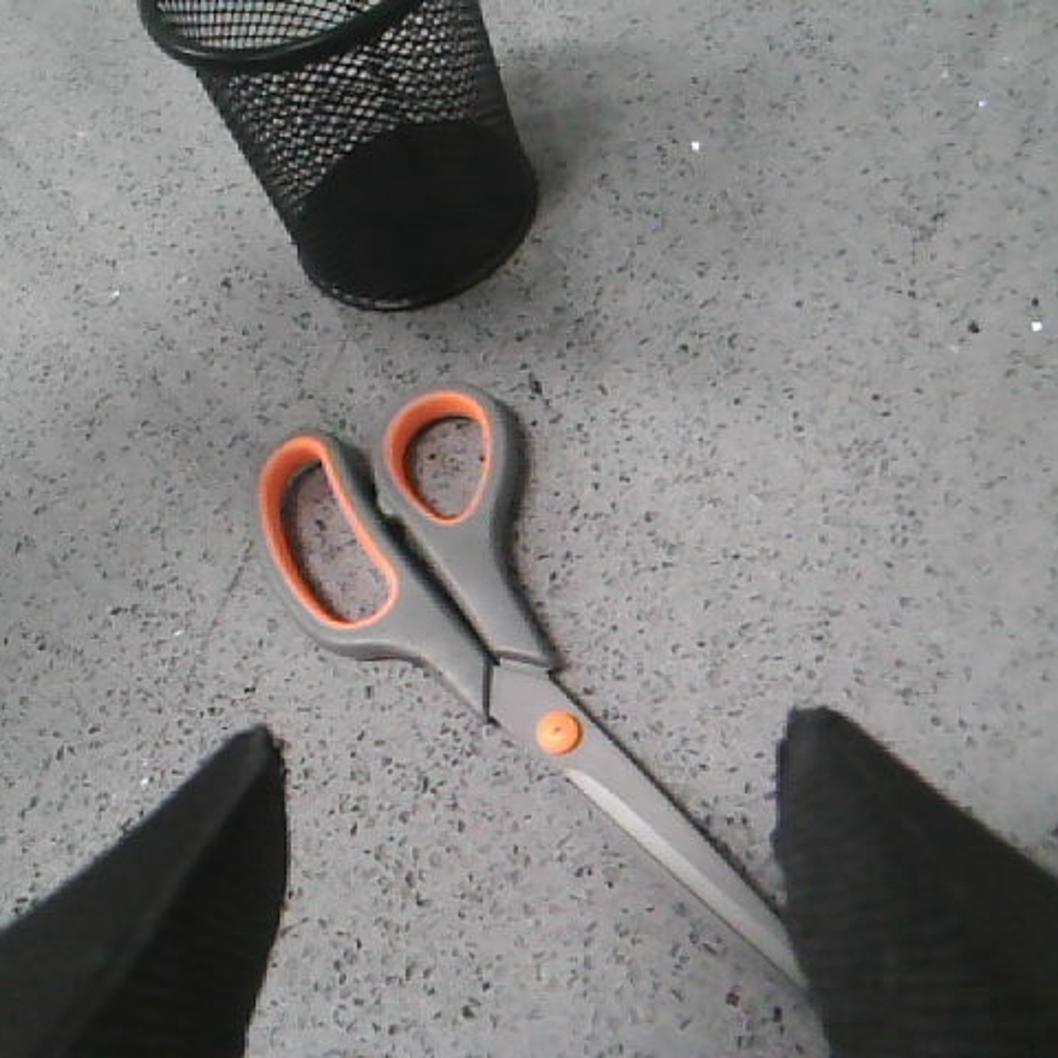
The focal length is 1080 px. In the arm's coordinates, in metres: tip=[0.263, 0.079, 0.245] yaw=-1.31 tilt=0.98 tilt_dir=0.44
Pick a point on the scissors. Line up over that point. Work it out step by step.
Scissors: pixel (455, 616)
Spot straight below the gripper: (713, 1005)
Gap right in the image ≈ -0.053 m
Gap up in the image ≈ 0.091 m
Image right, in the arm's axes = (cos(yaw), sin(yaw)) = (cos(-1.31), sin(-1.31)) = (0.258, -0.966)
Image up, in the arm's axes = (-sin(yaw), cos(yaw)) = (0.966, 0.258)
Move = gap right × image right + gap up × image up = -0.053 × (0.258, -0.966) + 0.091 × (0.966, 0.258) = (0.074, 0.075) m
Target = tip + move = (0.263, 0.079) + (0.074, 0.075) = (0.337, 0.154) m
Length of the move = √(0.074² + 0.075²) = 0.105 m
Lined up to begin with (within 0.02 m)? 0.105 ≥ 0.02, so no
